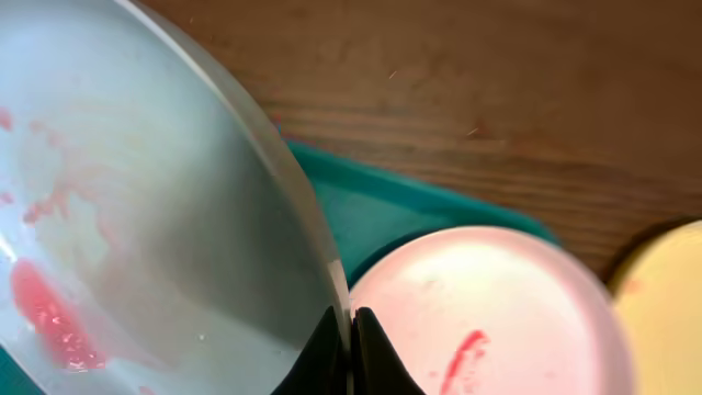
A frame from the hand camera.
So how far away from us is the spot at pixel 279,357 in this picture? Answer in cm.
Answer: About 12.0 centimetres
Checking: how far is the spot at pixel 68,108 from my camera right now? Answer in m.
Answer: About 0.113 metres
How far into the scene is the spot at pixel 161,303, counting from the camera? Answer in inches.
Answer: About 5.2 inches
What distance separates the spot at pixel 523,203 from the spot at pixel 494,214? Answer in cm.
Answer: About 2.5 centimetres
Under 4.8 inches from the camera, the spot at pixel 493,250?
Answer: No
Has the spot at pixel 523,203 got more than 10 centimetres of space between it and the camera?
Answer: Yes
